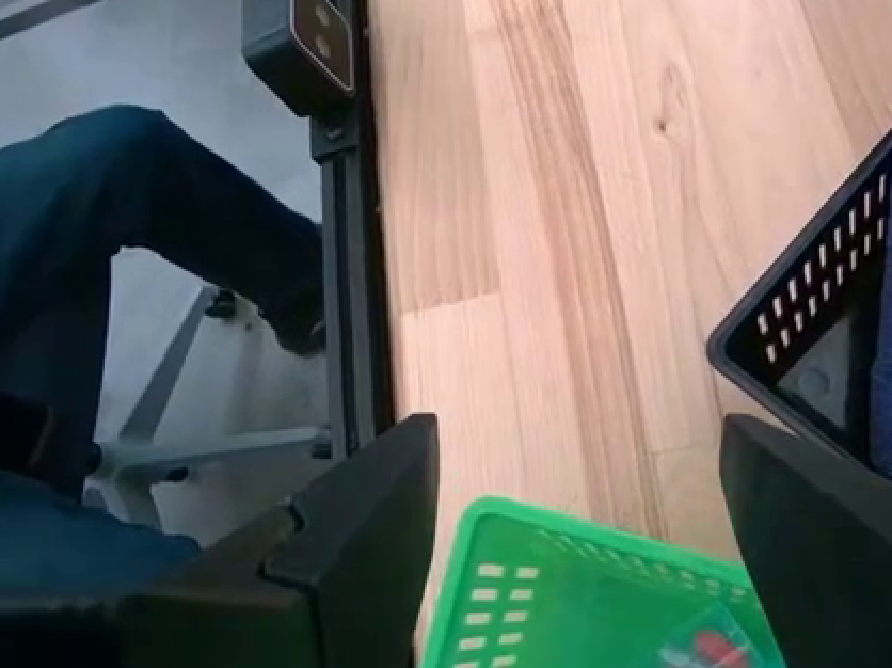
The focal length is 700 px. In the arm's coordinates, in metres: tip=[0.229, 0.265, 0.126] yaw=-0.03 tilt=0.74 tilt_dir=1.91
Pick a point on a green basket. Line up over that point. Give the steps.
Green basket: at (572, 594)
Spot straight below the gripper: (684, 507)
Error right in the picture ≈ -0.039 m
Error up in the picture ≈ -0.028 m
Picture right, in the arm's axes = (cos(yaw), sin(yaw)) = (cos(-0.03), sin(-0.03)) = (1.000, -0.030)
Picture up, in the arm's axes = (-sin(yaw), cos(yaw)) = (0.030, 1.000)
Move = error right × picture right + error up × picture up = -0.039 × (1.000, -0.030) + (-0.028) × (0.030, 1.000) = (-0.040, -0.027) m
Target = tip + move = (0.229, 0.265) + (-0.040, -0.027) = (0.189, 0.238) m
Length of the move = √((-0.040)² + (-0.027)²) = 0.048 m
Lined up already (within 0.02 m)? 0.048 ≥ 0.02, so no
